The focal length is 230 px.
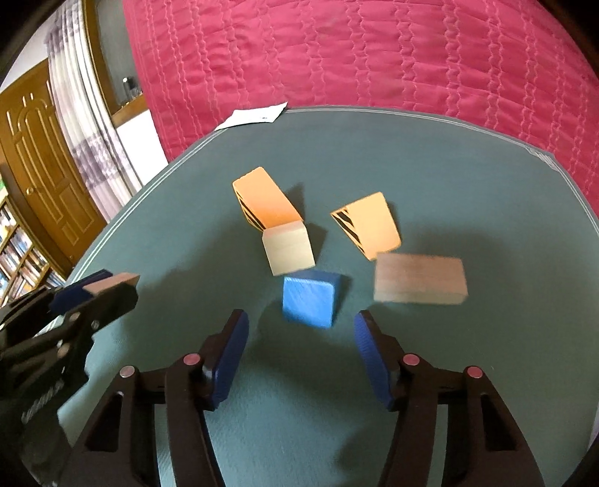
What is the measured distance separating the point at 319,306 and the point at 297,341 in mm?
24

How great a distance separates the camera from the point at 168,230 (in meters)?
0.221

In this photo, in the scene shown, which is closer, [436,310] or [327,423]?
[327,423]

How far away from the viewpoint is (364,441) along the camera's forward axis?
8.3 centimetres

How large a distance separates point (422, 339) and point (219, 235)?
0.179 metres

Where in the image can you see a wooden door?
[41, 168]

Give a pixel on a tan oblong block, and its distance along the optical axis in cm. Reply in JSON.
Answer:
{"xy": [419, 283], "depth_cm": 12.1}

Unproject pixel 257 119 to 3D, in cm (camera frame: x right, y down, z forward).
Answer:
(-8.7, -27.5, 41.0)

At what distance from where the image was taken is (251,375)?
0.117 m

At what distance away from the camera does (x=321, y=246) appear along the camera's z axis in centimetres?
17.0

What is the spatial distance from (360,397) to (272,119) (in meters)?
0.460

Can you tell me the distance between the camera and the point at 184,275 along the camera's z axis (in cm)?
17.5

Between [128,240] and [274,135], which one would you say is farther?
[274,135]

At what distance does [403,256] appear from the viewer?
0.439 feet

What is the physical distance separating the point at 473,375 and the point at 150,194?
401 millimetres

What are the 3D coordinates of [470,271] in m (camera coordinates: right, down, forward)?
(0.122, 0.012, 0.132)

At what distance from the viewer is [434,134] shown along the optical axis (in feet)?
0.912

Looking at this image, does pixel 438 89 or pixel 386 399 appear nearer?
pixel 386 399

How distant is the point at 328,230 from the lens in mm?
180

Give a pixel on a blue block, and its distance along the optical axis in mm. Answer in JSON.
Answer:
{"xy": [311, 299], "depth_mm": 127}

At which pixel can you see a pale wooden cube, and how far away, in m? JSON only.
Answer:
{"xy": [288, 251], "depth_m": 0.153}
